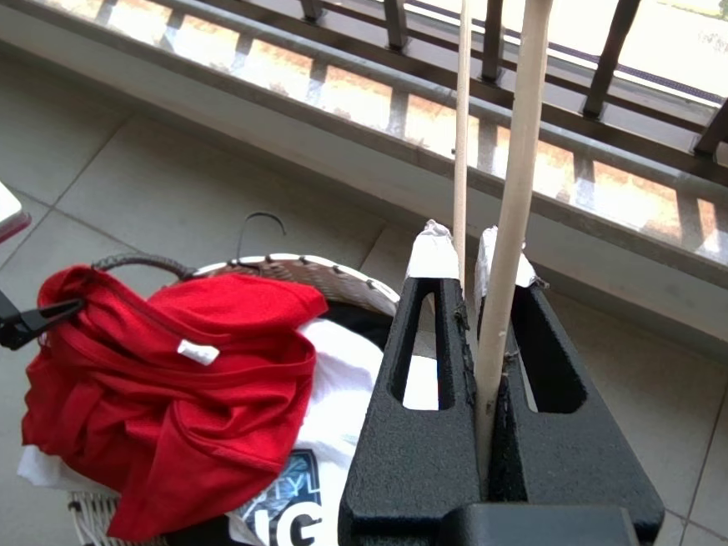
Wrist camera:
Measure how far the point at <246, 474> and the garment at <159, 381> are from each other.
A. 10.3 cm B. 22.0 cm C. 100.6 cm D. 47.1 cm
A.
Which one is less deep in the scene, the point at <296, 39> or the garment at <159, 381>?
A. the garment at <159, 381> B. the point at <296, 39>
A.
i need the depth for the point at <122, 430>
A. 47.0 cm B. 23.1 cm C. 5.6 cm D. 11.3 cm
A.
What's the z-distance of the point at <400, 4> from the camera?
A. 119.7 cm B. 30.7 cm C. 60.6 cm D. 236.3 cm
C.
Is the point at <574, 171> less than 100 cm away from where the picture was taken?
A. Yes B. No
A.
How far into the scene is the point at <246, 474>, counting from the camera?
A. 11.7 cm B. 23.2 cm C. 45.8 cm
C.
